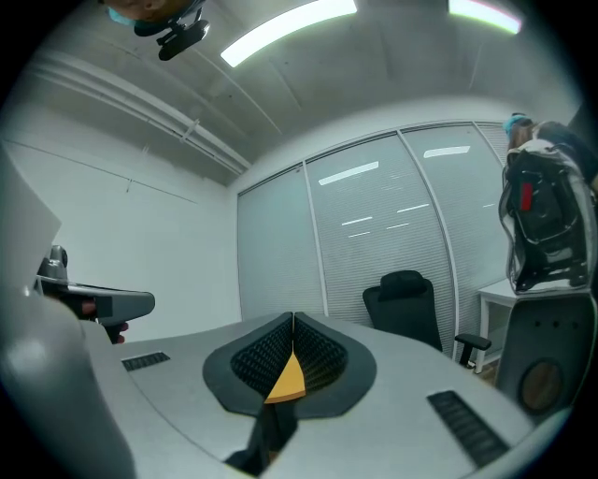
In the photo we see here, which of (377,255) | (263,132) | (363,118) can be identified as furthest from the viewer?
(263,132)

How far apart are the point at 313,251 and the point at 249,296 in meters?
0.875

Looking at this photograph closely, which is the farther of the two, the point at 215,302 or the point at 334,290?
the point at 215,302

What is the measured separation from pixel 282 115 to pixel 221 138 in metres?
0.912

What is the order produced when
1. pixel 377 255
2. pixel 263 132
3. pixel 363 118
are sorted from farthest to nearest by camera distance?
pixel 263 132, pixel 363 118, pixel 377 255

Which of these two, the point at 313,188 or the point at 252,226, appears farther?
the point at 252,226

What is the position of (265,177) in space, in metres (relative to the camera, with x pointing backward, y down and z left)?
(-1.574, -0.763, 0.400)

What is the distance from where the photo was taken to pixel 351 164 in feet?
3.897

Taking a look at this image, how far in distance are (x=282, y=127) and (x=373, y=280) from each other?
2136 millimetres

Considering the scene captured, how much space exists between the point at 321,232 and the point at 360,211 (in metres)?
0.370

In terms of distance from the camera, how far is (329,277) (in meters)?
1.144

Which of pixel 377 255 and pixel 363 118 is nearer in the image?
pixel 377 255

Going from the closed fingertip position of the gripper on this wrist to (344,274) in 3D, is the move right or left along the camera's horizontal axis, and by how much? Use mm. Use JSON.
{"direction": "right", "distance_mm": 370}

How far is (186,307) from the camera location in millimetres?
977

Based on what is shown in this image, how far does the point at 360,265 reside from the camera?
3.457ft

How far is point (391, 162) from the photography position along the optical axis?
3.372 ft

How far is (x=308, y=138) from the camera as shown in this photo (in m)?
1.422

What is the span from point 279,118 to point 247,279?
2.164m

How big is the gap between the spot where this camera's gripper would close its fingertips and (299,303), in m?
1.219

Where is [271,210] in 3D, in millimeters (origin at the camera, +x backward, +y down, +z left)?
(-1497, -330, 304)

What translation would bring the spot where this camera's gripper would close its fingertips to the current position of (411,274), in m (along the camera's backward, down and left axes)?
(-0.641, 0.158, -0.720)

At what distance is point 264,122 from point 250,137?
34.0 cm

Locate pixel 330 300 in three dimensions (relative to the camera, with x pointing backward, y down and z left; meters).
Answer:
(-1.111, 0.495, -0.257)

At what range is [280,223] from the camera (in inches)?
56.01

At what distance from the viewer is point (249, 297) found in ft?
4.760

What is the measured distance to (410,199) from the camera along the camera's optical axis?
3.078 ft

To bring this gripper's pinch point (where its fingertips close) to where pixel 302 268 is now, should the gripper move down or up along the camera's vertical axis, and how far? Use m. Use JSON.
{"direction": "down", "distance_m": 0.196}
